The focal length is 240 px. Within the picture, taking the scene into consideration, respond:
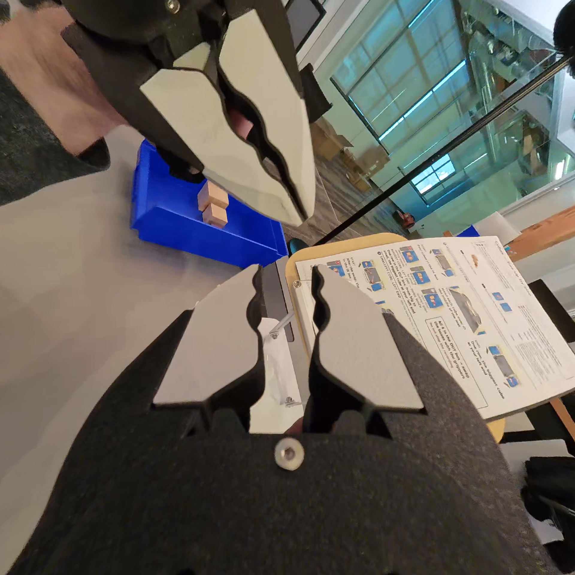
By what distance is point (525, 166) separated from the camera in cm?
391.6

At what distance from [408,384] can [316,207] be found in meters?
3.282

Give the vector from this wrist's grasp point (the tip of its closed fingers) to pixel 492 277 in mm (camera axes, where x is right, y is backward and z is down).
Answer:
(367, -289, -7)

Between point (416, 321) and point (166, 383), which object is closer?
point (166, 383)

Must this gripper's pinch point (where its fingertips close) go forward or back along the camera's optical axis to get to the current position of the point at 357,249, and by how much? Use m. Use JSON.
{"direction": "forward", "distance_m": 0.286}

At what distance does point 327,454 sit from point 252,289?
6.8 cm

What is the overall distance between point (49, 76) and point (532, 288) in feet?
5.756

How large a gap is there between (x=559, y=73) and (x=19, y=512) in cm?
416.7

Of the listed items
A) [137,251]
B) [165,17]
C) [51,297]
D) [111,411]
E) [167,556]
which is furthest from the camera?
[137,251]

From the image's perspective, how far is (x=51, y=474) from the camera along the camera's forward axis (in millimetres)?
241

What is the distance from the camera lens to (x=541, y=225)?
1.912 m

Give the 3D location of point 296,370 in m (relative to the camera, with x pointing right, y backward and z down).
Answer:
(0.019, -0.540, 0.187)

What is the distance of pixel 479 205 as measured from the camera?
447.8 cm

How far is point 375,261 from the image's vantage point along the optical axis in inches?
16.33

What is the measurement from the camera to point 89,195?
1.316 feet

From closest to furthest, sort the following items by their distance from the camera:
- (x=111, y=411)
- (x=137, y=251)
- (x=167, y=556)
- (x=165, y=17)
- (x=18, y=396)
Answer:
1. (x=167, y=556)
2. (x=111, y=411)
3. (x=165, y=17)
4. (x=18, y=396)
5. (x=137, y=251)

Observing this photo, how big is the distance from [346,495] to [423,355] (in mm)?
49

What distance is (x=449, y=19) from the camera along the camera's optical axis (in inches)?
163.81

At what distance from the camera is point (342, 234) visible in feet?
11.073

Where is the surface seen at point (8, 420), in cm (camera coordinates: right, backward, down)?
(-27.6, -23.8, 13.1)

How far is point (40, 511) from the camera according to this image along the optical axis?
22.7cm

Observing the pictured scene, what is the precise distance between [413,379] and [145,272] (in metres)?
0.440

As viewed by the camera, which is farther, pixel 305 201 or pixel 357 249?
pixel 357 249

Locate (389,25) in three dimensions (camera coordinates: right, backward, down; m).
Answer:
(1.737, -4.109, -4.461)

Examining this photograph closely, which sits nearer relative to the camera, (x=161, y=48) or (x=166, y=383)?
(x=166, y=383)

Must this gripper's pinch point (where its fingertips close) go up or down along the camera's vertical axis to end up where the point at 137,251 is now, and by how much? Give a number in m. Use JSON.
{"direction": "up", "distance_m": 0.051}

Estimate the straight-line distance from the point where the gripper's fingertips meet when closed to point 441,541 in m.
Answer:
0.119
